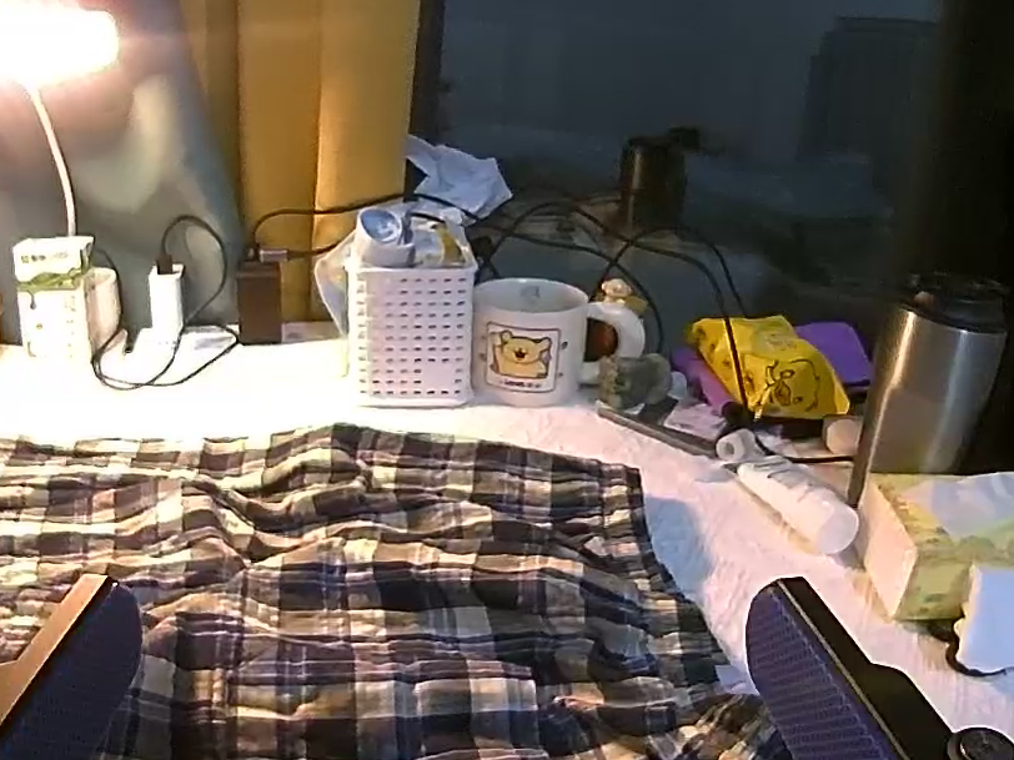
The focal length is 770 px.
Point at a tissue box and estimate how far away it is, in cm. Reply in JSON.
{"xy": [919, 565], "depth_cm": 34.2}
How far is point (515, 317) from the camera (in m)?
0.591
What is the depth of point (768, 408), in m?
0.547
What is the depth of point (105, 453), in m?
0.496
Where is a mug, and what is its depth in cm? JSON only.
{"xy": [530, 323], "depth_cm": 59.1}
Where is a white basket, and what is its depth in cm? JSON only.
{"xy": [405, 318], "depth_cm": 57.8}
